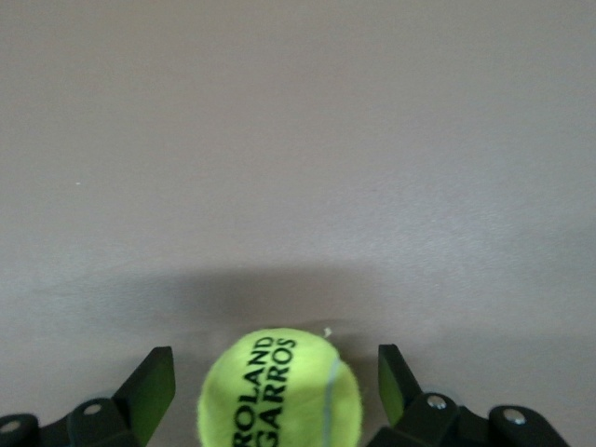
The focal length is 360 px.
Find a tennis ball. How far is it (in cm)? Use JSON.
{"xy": [280, 390], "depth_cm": 13.4}
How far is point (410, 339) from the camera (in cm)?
18.6
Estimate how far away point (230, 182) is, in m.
0.208
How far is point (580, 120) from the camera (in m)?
0.193
